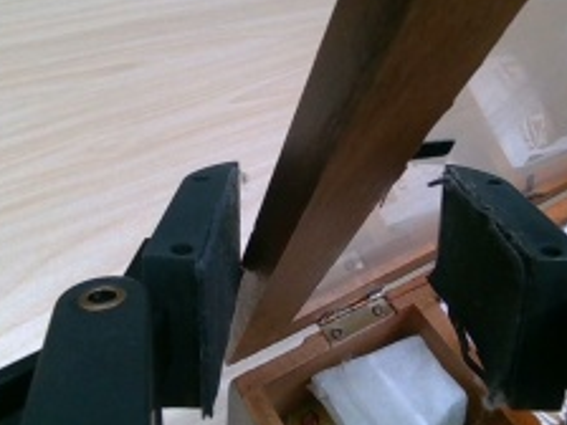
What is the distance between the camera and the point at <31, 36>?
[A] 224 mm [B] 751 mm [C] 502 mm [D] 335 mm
D
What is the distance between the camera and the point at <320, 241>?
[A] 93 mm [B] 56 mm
A
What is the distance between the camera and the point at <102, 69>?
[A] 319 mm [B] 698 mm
A
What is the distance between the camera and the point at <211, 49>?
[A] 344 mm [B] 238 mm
A
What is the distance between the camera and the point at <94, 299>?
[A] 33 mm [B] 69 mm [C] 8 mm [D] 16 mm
B
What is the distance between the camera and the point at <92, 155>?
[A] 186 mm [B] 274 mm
B
